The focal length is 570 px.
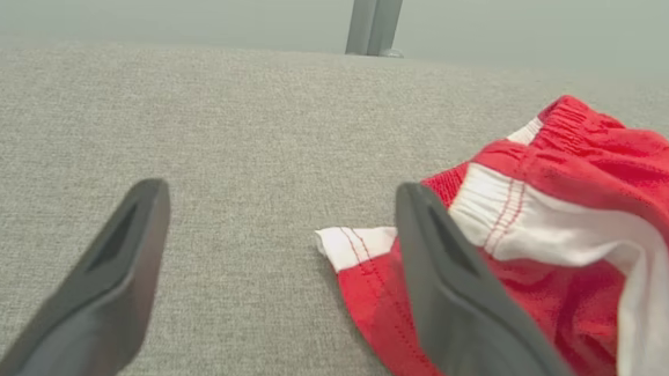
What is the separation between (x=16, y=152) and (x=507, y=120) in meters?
0.304

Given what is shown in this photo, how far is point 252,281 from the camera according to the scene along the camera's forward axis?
0.782ft

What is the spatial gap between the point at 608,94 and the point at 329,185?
295mm

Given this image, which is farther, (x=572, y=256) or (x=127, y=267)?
(x=572, y=256)

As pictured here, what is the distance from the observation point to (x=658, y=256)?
0.522 feet

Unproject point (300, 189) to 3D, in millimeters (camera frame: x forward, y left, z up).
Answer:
(292, 18, 0)

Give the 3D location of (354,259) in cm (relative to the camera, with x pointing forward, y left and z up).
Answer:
(23.8, -0.8, -2.9)

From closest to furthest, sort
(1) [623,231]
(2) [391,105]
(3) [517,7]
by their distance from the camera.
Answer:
(1) [623,231] → (2) [391,105] → (3) [517,7]

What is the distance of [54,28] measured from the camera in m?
0.702

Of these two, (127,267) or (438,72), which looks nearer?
(127,267)

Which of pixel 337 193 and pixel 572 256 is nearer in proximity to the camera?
pixel 572 256

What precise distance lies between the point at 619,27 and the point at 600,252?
2.726 ft

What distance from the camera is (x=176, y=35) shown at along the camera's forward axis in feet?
2.423

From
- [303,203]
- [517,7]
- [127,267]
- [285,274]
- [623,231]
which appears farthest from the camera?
[517,7]

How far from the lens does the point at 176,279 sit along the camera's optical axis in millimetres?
232

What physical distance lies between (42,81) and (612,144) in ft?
1.067

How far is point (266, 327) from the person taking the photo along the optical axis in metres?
0.222

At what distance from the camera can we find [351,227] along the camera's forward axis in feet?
0.901

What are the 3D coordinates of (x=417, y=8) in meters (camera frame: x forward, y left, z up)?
(0.802, -0.114, 0.251)

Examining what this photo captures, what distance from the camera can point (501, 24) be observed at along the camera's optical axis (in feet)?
2.752

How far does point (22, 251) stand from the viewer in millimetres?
228

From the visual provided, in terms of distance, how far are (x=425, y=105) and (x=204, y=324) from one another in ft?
0.785

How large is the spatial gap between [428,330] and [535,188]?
89 millimetres
